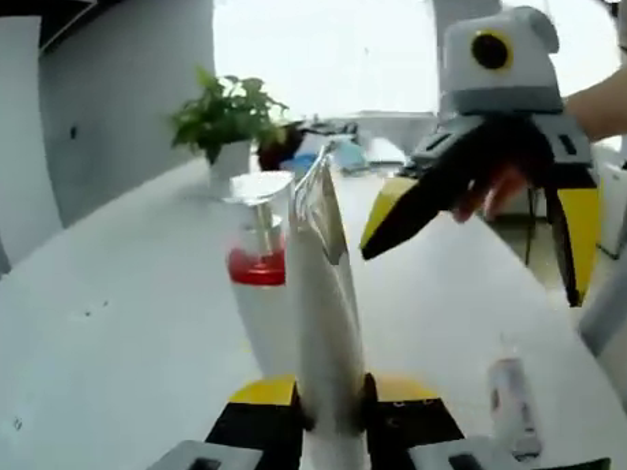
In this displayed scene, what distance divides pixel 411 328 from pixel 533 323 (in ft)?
0.46

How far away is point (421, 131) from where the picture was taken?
1.99m

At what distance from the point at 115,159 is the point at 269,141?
2178 mm

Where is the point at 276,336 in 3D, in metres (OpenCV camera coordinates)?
(-0.021, 0.056, 0.154)

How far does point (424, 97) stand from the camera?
1973 millimetres

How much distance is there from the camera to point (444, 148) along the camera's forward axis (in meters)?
0.16

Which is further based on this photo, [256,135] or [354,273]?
[256,135]

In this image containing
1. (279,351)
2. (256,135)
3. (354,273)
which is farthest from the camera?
(256,135)

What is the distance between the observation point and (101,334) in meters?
0.27

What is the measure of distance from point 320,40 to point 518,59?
221.7cm

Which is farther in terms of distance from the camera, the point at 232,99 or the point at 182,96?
the point at 182,96

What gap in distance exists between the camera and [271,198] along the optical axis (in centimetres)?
14.1

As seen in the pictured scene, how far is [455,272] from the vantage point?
338 millimetres

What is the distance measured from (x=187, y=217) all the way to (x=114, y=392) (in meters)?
0.47

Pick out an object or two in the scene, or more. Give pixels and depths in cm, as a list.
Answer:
- pump bottle (258, 284): 14.2 cm
- white tube (323, 312): 8.1 cm
- potted plant (224, 120): 74.8 cm
- small tube (511, 401): 13.9 cm

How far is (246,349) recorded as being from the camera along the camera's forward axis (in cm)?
25.5

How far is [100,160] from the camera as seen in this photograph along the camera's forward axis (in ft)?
7.14

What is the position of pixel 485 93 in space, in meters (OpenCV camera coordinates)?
(0.108, -0.092, 0.145)
